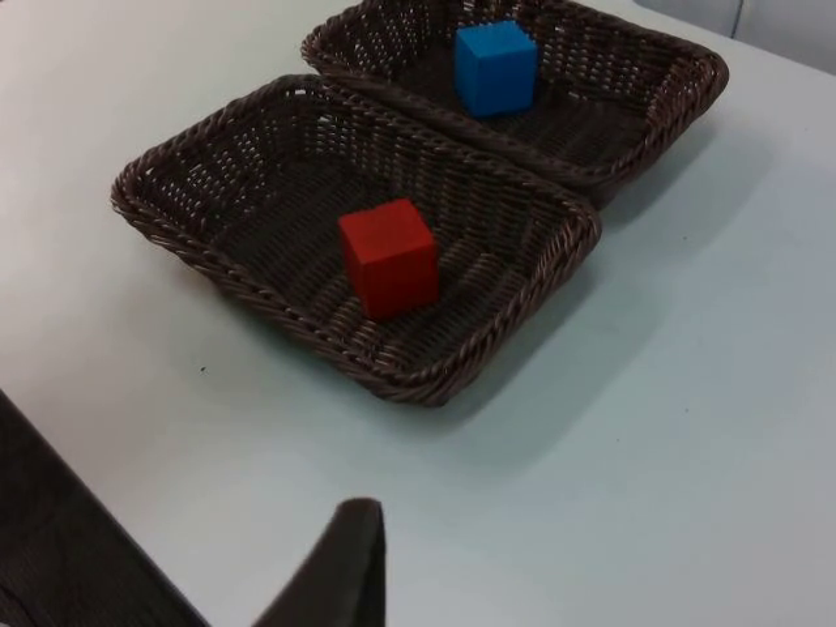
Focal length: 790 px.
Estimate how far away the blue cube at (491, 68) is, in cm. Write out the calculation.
Real size: about 6.8 cm
Edge pixels: (455, 74), (538, 62)
Apparent size = sqrt((538 - 455)^2 + (74 - 62)^2) = 84 px
Depth = focal length * real size / apparent size = 790 * 6.8 / 84 = 64.0 cm
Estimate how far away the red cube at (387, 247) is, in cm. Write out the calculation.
Real size: about 6.8 cm
Edge pixels: (376, 207), (406, 310)
Apparent size = sqrt((406 - 376)^2 + (310 - 207)^2) = 107 px
Depth = focal length * real size / apparent size = 790 * 6.8 / 107 = 50.2 cm
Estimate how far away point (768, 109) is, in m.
0.665
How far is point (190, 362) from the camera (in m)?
0.508
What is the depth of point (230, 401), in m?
0.485
